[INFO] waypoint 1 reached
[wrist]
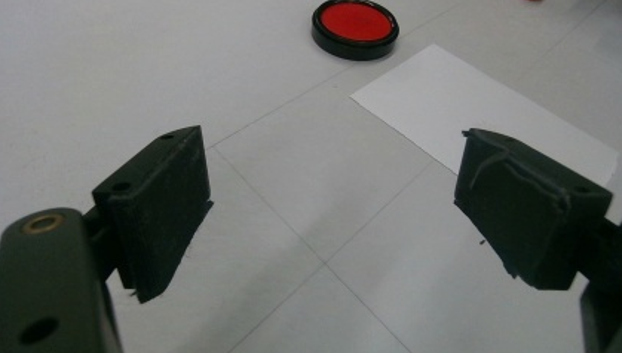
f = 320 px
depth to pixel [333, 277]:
15 cm
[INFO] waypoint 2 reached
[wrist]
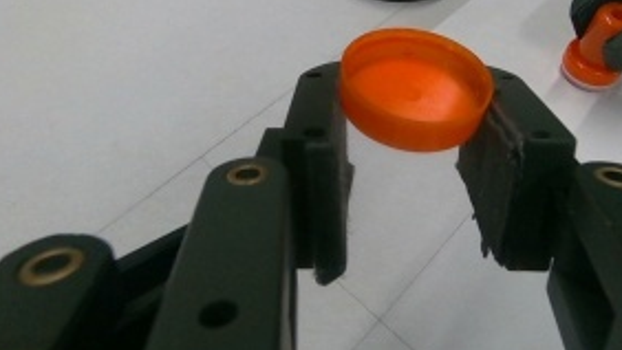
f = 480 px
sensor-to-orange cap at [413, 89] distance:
10 cm
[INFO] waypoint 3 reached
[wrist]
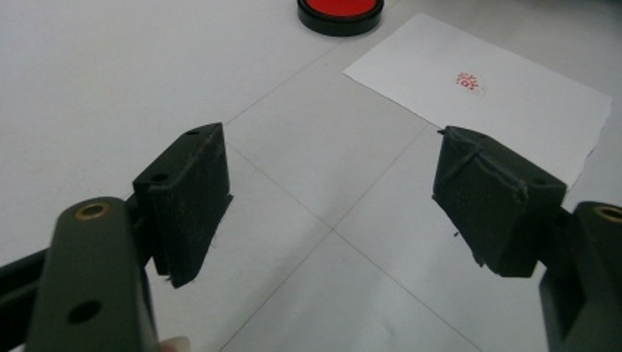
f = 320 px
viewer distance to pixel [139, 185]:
7 cm
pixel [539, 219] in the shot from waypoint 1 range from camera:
7 cm
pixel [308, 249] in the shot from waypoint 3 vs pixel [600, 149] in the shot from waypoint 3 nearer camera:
pixel [308, 249] in the shot from waypoint 3
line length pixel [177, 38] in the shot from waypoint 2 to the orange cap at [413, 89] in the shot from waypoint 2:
16 cm
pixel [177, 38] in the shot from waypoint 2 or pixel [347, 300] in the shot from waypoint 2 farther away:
pixel [177, 38] in the shot from waypoint 2
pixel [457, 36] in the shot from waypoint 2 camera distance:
22 cm
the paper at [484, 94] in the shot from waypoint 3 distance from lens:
21 cm
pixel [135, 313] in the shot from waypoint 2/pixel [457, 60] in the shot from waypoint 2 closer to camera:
pixel [135, 313] in the shot from waypoint 2
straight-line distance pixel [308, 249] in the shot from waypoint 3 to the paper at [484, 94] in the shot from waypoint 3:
16 cm
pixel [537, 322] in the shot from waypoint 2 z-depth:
15 cm
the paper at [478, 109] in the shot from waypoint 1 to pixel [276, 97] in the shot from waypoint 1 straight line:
14 cm
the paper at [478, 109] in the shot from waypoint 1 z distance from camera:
23 cm
